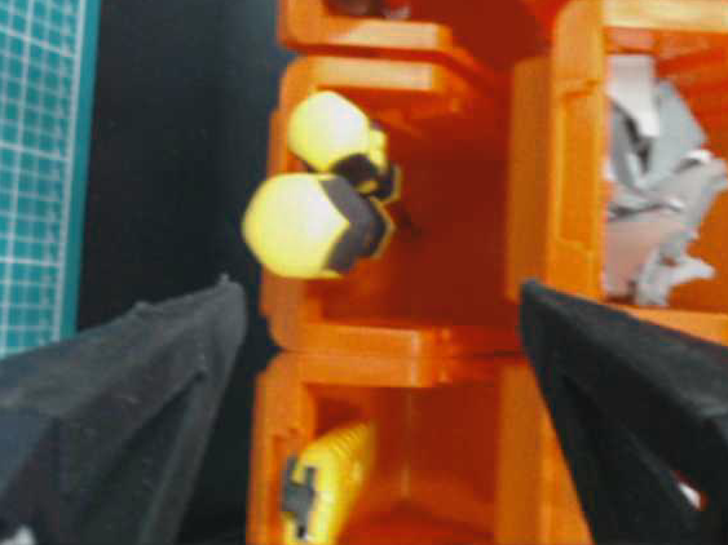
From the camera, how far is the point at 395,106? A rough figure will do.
~32 centimetres
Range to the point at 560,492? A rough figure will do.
~25 centimetres
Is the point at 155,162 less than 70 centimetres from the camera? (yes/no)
yes
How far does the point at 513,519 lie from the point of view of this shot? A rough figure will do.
~26 centimetres
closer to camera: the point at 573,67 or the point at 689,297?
the point at 573,67
